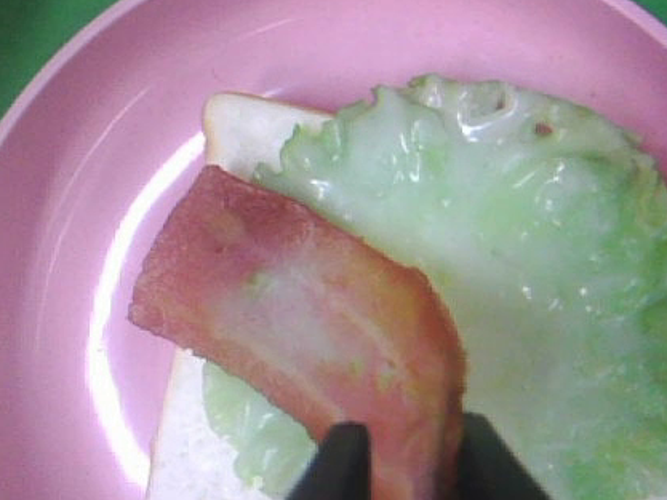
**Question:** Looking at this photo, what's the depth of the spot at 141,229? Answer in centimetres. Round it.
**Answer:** 21 cm

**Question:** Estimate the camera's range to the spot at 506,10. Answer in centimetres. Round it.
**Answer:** 18 cm

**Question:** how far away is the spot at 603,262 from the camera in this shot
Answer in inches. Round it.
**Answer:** 7 in

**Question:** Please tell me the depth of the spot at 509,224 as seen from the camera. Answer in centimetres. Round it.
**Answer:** 18 cm

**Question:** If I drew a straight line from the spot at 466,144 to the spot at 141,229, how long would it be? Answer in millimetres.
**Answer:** 89 mm

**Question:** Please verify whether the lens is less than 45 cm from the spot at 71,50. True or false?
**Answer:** true

